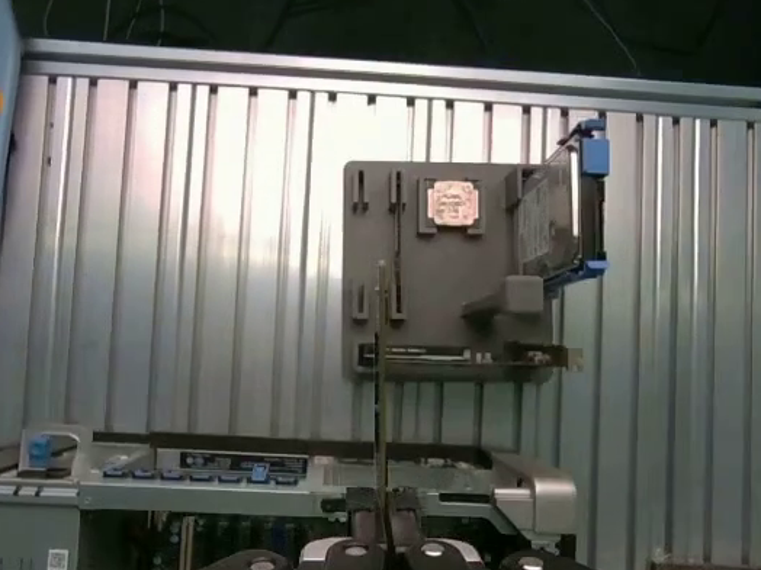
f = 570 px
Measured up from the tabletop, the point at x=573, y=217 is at one hundred fifty-one millimetres.
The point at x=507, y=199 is twenty-one millimetres above the tabletop.
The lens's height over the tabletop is five hundred sixty millimetres.
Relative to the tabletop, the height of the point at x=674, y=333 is zero millimetres.
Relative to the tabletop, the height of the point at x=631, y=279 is zero millimetres.
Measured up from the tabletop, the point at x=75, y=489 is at one hundred sixty-one millimetres.
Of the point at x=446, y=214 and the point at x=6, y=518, the point at x=6, y=518 is higher.
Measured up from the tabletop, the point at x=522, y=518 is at one hundred sixty-three millimetres.
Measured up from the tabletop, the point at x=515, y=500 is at one hundred sixty-one millimetres.
